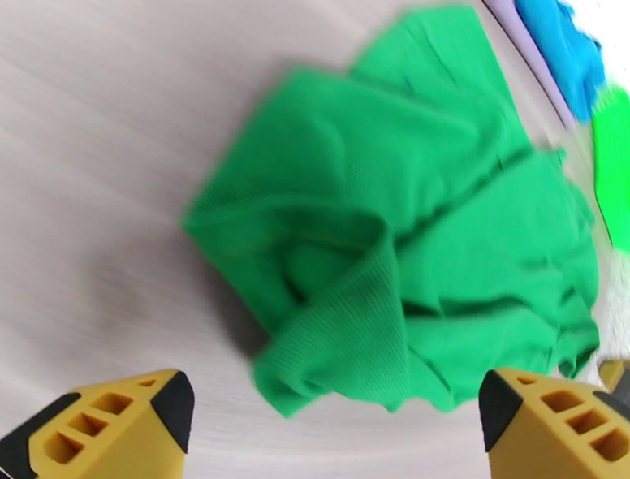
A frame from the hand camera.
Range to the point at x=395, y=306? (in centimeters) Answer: About 13.2 centimeters.
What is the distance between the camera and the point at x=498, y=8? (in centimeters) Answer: About 22.3 centimeters.
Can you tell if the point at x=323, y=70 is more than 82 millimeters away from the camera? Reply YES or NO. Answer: YES.
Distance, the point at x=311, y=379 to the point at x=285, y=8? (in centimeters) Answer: About 17.4 centimeters.
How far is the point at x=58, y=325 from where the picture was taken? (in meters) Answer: About 0.097 meters.
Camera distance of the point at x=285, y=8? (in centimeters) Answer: About 14.1 centimeters.
